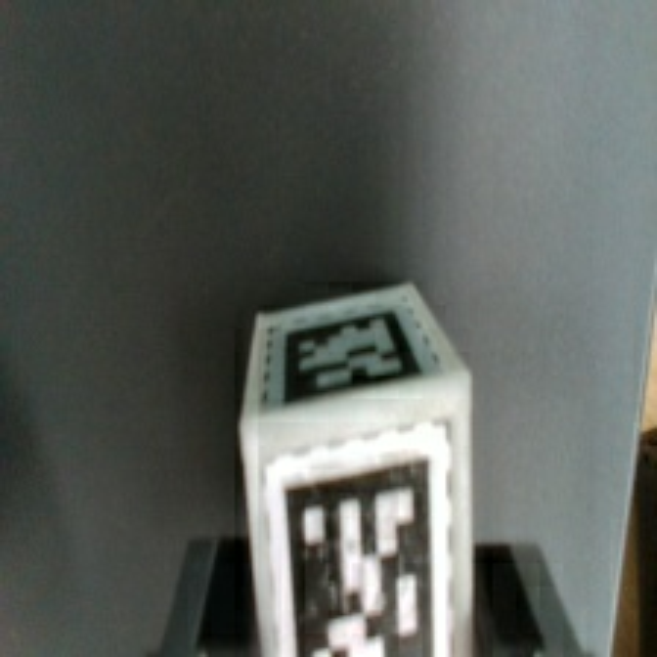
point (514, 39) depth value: 8.8 centimeters
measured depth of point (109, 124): 8.4 centimeters
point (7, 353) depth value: 8.9 centimeters
